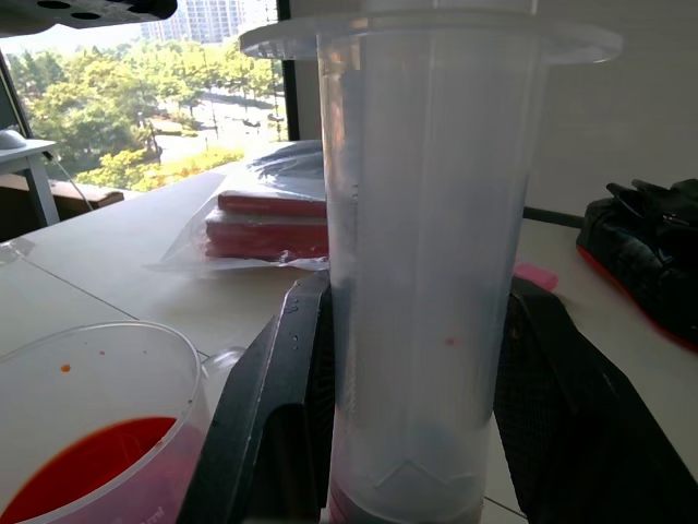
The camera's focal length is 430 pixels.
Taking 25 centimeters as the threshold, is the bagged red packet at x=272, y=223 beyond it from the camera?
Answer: yes
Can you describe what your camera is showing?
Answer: My black gripper jaws are around a large translucent syringe-like tube, with a cup of red liquid, a clear bag of red items and a black item with red trim nearby, and a window looking out on trees.
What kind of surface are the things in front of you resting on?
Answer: They are resting on a white tabletop.
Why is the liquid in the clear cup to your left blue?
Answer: The liquid in that cup isn't blue; it is red.
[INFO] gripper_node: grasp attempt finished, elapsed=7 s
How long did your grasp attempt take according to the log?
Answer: 7 s
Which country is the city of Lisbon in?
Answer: Portugal
